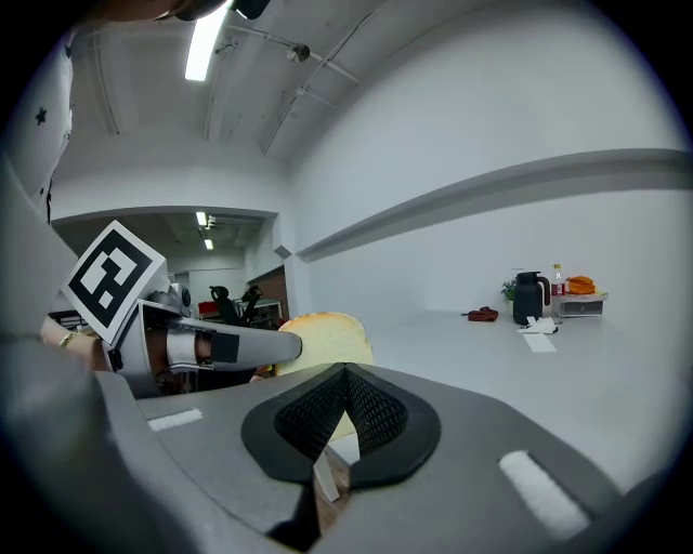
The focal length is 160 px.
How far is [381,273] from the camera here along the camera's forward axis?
4.117ft

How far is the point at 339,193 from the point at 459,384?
1.48 m

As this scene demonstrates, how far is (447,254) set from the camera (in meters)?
0.88

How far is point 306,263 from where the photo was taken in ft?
7.01

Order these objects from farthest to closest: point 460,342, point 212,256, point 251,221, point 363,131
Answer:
point 212,256, point 251,221, point 363,131, point 460,342

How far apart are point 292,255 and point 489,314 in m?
2.07

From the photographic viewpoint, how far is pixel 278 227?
2.04 metres

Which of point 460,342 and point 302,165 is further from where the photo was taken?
point 302,165

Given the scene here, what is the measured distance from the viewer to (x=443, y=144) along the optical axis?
0.68 meters

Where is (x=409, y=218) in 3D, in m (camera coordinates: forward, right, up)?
(1.041, 0.424, 0.406)

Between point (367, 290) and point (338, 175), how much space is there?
3.487ft

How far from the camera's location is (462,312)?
817 millimetres

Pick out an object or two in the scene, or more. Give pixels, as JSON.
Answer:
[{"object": "bread", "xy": [325, 335]}]

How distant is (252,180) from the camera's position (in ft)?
5.84

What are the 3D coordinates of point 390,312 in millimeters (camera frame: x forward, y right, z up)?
(1214, 326, -266)

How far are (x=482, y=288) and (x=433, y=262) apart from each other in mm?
323

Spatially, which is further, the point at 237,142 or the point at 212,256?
the point at 212,256

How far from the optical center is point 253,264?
421.9cm
